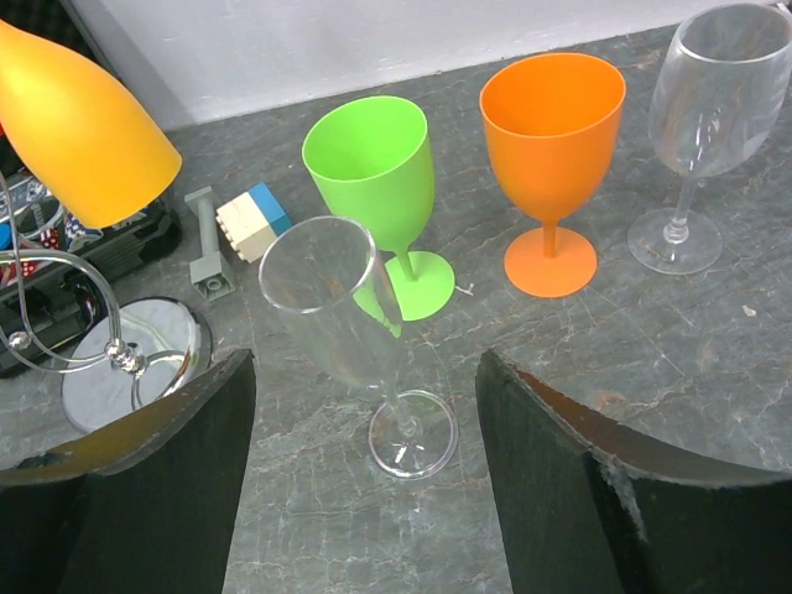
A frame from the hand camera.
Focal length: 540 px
- A curtain drawn sideways across the camera's view hides the orange goblet @ [553, 98] sooner than the blue-and-white block @ [251, 217]. Was it drawn from the left or right?
= right
- Seen from the wrist camera, if a straight sideways move brings the gripper against the orange goblet @ [553, 98], which side of the orange goblet @ [553, 98], right or left, stays untouched?
= right
